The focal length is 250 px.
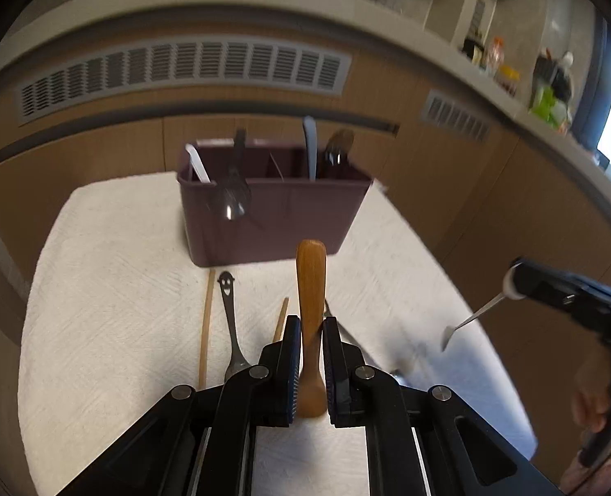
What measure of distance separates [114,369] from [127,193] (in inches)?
10.48

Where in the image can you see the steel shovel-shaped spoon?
(350,340)

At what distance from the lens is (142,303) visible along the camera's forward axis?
0.21 metres

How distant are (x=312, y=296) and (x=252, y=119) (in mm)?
369

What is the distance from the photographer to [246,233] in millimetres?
249

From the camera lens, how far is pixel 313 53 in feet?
1.03

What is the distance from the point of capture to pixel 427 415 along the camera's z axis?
0.06 m

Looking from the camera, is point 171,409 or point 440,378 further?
point 440,378

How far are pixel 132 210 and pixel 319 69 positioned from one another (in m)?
0.36

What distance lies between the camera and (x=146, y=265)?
0.24 meters

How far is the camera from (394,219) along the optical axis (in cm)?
40.9

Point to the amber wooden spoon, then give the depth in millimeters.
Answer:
(310,307), 107 millimeters

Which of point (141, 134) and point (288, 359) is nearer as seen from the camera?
point (288, 359)

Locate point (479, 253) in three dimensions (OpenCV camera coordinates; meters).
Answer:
(0.583, 0.014, 0.701)

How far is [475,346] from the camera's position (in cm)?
25.4

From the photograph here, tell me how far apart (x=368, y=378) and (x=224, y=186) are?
0.17m

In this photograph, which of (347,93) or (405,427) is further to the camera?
(347,93)

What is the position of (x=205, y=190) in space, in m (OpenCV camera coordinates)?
(-0.085, -0.049, 0.198)

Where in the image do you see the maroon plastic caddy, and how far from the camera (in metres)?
[276, 217], 0.247 metres

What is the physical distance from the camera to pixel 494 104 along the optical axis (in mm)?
444
